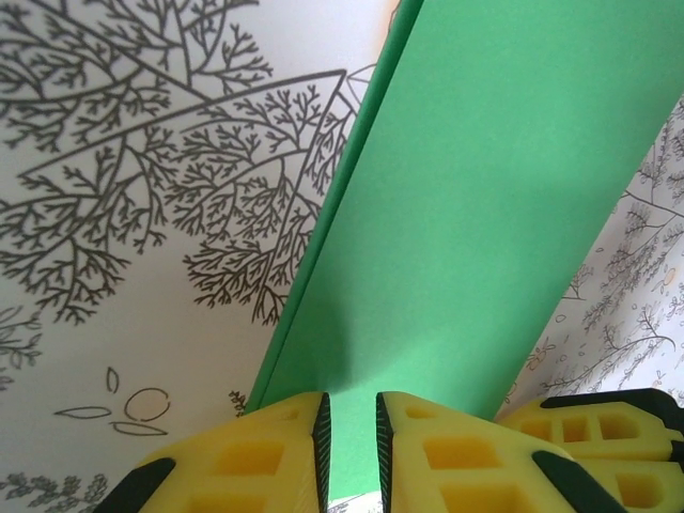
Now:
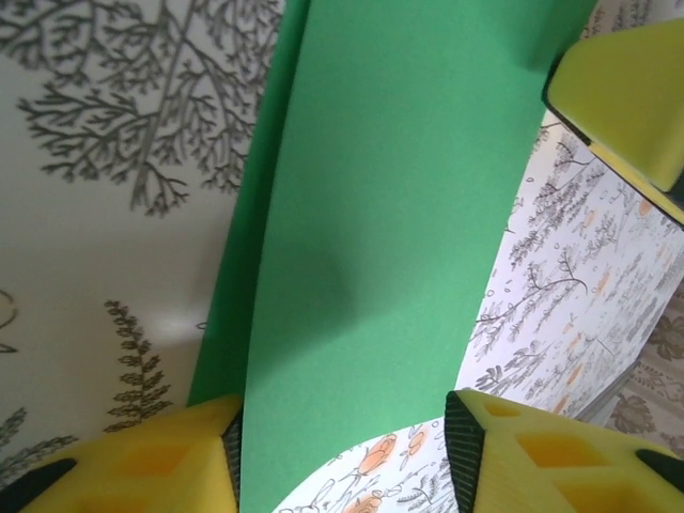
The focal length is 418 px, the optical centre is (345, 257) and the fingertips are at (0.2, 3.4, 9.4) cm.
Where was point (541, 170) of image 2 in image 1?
[612, 239]
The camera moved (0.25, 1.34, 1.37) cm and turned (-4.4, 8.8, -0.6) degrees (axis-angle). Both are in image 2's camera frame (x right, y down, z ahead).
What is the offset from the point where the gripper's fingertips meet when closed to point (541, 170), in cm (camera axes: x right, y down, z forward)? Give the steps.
In image 1: (612, 239)
Lens distortion: small
With the camera's turn undone = (612, 239) rotated by (4.4, -8.8, 0.6) degrees = (531, 212)
Disparity in y = 212 - 170 = 42 px
Pixels from centre = 212 - 257 = -45 px
Depth = (focal length * move down - pixels from centre * move ahead) / disparity = (418 * 1.34 - (-45) * 1.37) / 42 = (560.12 - (-61.65)) / 42 = 621.77 / 42 = 14.8 cm
Right of the camera = (x - centre x) * depth / focal length = (541 - 345) * 14.8 / 418 = 6.9 cm
Down from the camera = (y - centre y) * depth / focal length = (170 - 257) * 14.8 / 418 = -3.1 cm
From the fingertips = (right, down, depth) - fingertips = (6.9, -3.1, 14.8) - (0.2, 3.4, 9.4) = (6.7, -6.5, 5.4) cm
Between the fingers? no
